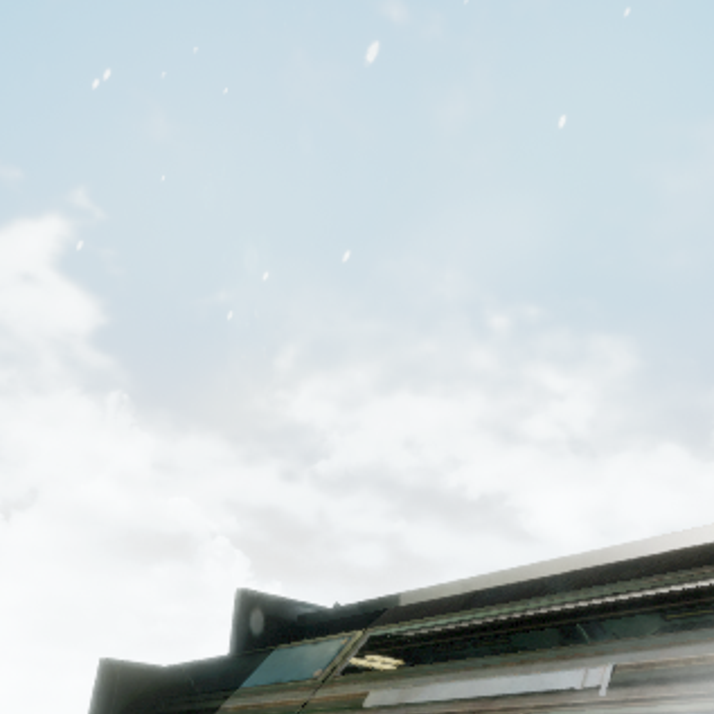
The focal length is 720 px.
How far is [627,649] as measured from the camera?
4.42 meters

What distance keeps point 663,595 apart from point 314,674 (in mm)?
3070

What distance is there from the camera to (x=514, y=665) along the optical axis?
4.92 m

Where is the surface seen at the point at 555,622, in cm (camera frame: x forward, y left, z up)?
(629, -170, -230)

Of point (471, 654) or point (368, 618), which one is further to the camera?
point (471, 654)

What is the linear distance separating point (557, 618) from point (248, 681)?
3117 mm

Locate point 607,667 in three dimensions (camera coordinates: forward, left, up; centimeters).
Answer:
(434, -147, -185)

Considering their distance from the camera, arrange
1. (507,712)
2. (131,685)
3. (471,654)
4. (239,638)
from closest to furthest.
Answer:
(507,712) < (131,685) < (239,638) < (471,654)

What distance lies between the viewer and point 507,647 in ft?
33.0

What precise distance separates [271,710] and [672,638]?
3573mm

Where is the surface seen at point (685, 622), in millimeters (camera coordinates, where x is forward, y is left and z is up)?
(8460, -3789, -3089)

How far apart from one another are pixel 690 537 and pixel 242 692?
4.52m

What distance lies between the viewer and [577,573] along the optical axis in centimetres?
728

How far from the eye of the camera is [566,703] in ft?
14.0

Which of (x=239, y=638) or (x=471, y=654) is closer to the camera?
(x=239, y=638)

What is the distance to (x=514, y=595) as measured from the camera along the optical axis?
747 cm

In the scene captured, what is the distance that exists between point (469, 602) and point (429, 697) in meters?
2.88

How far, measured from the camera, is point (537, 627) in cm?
647

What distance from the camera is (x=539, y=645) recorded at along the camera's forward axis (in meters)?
9.75

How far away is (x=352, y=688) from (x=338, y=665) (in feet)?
1.78

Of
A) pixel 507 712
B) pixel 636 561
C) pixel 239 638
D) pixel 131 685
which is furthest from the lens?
pixel 239 638

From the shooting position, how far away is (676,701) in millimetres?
3808
